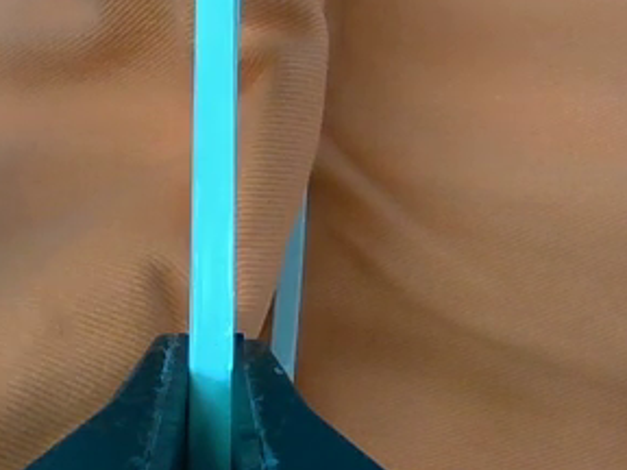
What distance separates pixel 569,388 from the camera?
around 236 millimeters

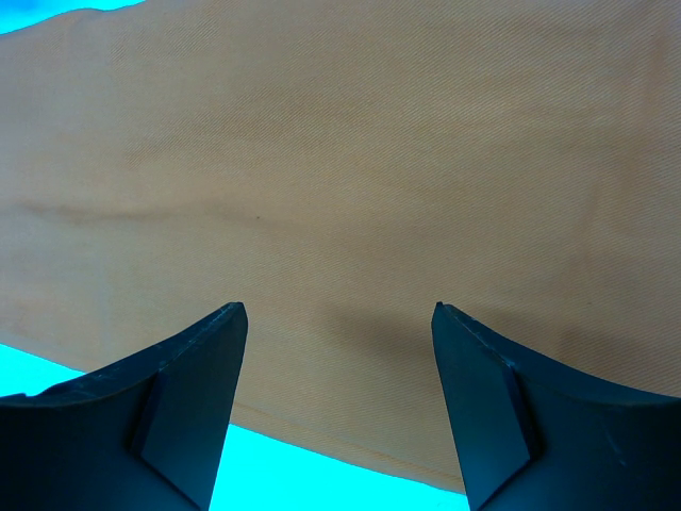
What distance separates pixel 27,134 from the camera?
around 300 millimeters

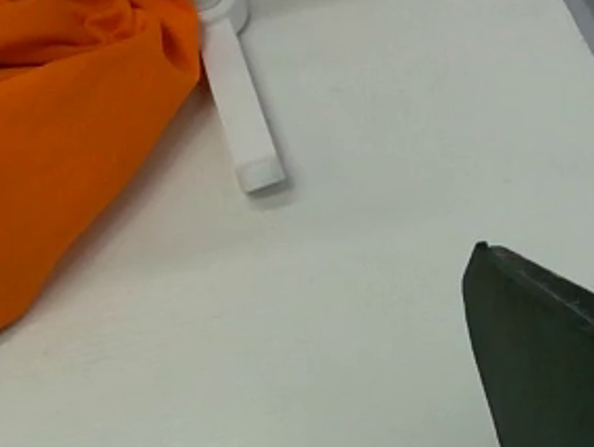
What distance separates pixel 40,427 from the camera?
around 470 millimeters

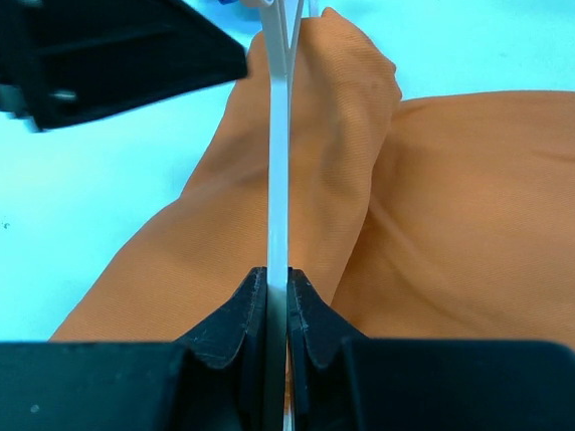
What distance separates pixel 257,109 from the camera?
around 276 millimeters

